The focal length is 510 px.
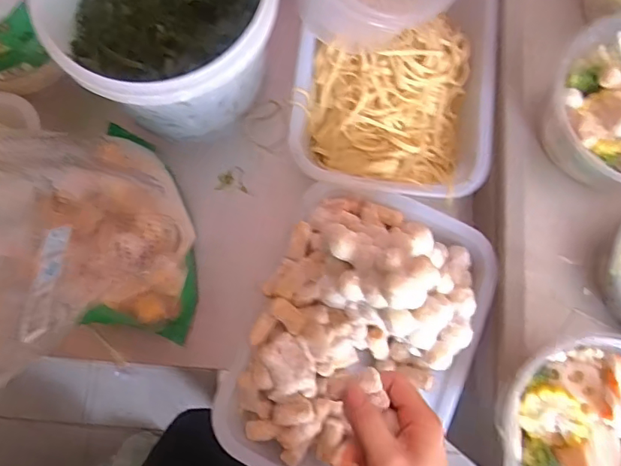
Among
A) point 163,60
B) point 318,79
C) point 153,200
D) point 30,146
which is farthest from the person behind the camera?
point 318,79

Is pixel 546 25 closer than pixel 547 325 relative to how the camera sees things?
No

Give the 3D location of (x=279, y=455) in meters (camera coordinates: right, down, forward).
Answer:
(-0.030, 0.214, 0.498)

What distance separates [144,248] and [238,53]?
7.37 inches

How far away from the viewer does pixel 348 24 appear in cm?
52.2

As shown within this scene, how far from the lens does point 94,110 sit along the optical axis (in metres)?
0.59

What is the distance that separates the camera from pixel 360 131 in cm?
56.4

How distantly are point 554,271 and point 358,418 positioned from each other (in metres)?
0.26

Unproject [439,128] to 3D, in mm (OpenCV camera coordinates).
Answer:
(146, -119, 577)

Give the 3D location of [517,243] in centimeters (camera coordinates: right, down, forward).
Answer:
(20.3, 1.0, 50.7)

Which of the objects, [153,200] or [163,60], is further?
[163,60]

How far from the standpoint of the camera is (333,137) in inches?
22.22

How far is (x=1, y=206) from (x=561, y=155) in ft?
1.78

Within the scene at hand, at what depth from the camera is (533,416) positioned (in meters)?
0.44

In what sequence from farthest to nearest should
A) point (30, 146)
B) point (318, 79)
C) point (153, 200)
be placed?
point (318, 79) > point (153, 200) > point (30, 146)

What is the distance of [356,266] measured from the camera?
1.376ft

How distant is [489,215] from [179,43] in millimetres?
366

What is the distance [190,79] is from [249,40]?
0.199ft

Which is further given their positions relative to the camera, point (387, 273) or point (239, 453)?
point (239, 453)

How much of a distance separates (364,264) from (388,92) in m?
0.22

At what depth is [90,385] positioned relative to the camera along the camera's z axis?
131.5 centimetres

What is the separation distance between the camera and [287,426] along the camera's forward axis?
0.50 meters

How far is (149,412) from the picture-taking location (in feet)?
4.15
